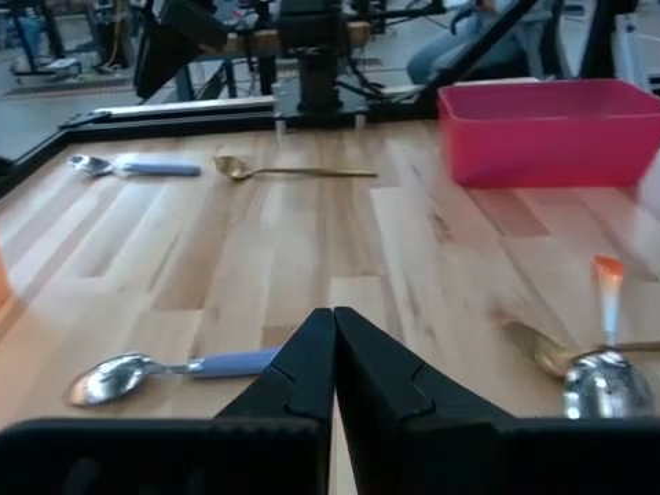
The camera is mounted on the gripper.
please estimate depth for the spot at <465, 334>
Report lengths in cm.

27.5 cm.

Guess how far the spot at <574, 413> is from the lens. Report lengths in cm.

22.5 cm.

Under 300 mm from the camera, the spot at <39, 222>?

No.

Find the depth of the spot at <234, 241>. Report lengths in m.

0.377 m.

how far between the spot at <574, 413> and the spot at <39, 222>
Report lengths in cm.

46.6 cm.

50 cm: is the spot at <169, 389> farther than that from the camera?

No.

